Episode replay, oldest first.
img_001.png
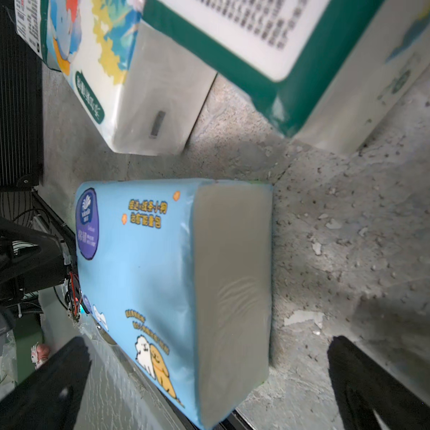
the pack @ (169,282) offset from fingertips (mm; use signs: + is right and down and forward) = [-15, -17, 17]
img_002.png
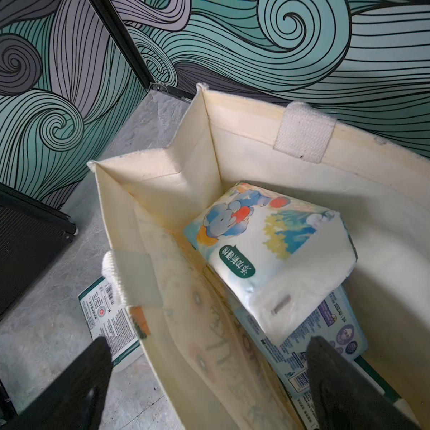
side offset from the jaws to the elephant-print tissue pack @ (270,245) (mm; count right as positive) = 48
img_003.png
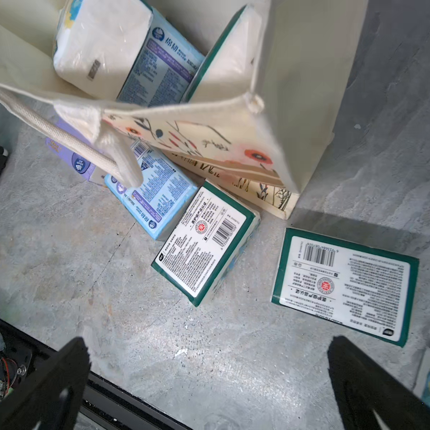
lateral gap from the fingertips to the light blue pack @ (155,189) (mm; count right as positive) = -76
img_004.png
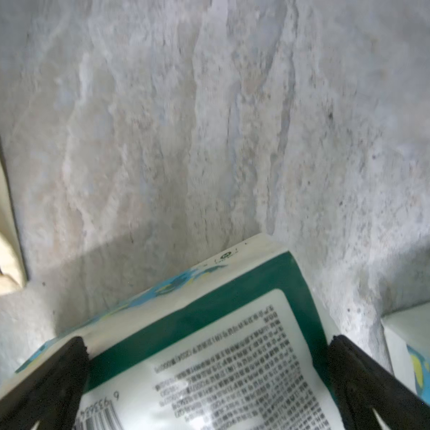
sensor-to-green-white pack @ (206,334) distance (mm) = 84
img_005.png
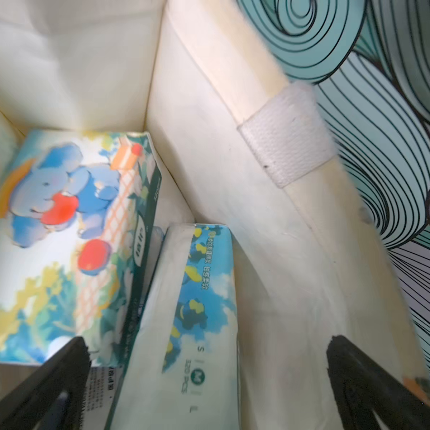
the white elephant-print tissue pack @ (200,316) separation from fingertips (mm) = 36
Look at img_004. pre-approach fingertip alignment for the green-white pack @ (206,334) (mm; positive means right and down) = [1, -15]
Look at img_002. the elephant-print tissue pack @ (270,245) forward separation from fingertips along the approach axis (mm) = 86
